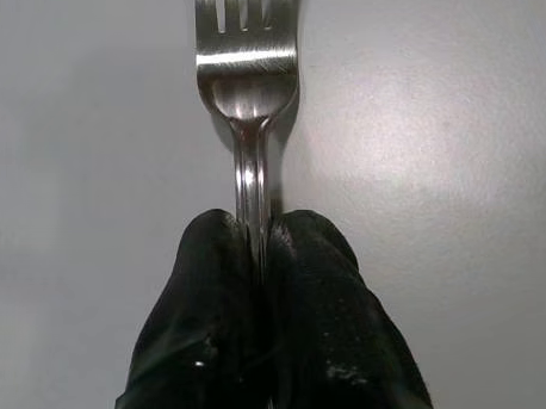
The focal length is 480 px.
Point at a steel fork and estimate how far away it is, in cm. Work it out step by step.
Pixel: (246, 55)
Edges: (202, 97), (293, 97)
Size in pixels = 293 - 202 = 91 px
True size ≈ 2.0 cm
Distance from the camera = focal length * true size / size in pixels = 480 * 2.0 / 91 = 10.5 cm
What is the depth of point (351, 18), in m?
0.119
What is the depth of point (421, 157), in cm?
10.8
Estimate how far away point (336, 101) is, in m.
0.116
